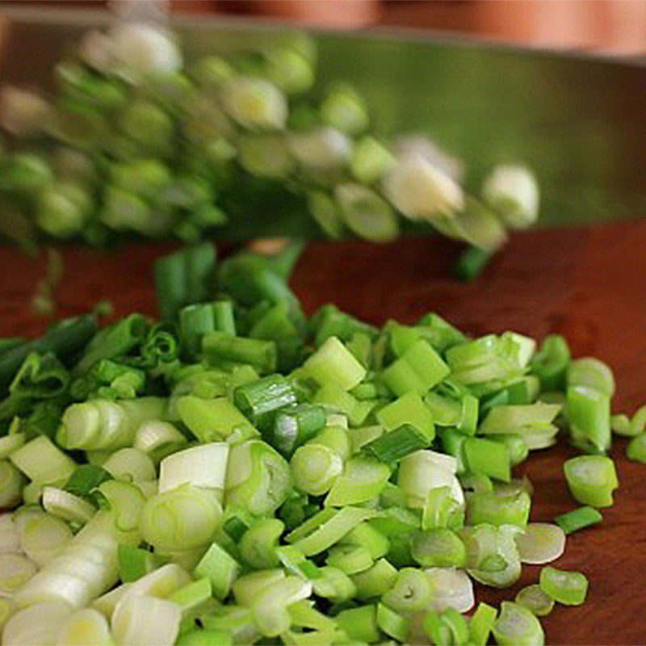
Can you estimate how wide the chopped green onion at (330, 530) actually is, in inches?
about 0.2 inches
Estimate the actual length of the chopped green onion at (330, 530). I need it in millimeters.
about 14 millimeters
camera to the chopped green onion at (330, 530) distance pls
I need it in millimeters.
about 374 millimeters
